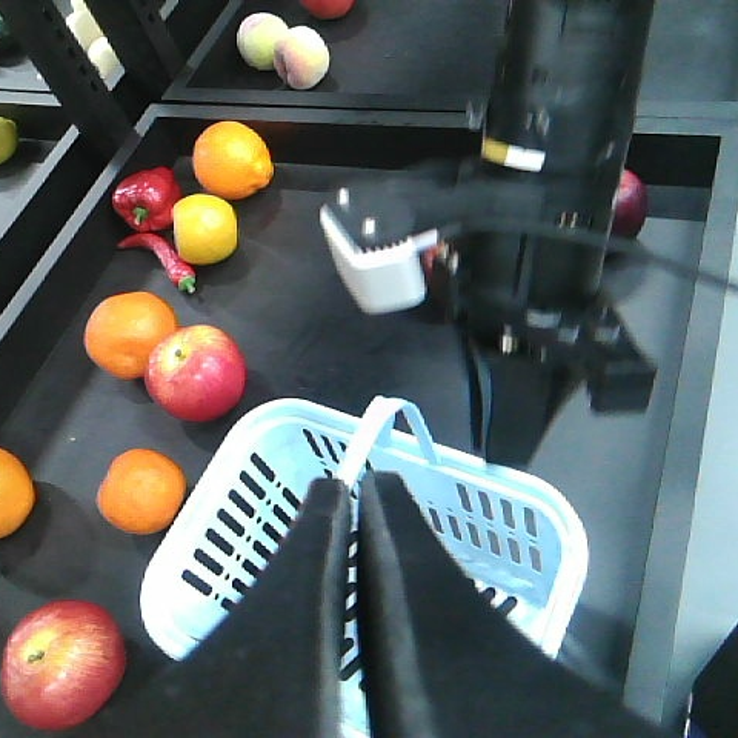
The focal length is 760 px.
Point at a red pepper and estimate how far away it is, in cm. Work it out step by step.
Pixel: (143, 199)
Endpoints: (120, 215), (179, 186)
Size in the image = √((179 - 120)² + (215 - 186)²) = 66 px
Physical size ≈ 8.2 cm
Distance = focal length × physical size / size in the image = 760 × 8.2 / 66 = 94.4 cm
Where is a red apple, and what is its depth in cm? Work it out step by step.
Pixel: (65, 649)
Endpoints: (2, 664), (125, 664)
Size in the image = 125 - 2 = 123 px
Physical size ≈ 9.4 cm
Distance = focal length × physical size / size in the image = 760 × 9.4 / 123 = 58.1 cm
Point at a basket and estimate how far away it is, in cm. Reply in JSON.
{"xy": [505, 523], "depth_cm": 55.2}
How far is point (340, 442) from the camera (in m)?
0.569
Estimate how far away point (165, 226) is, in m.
0.957
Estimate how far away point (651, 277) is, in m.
0.738
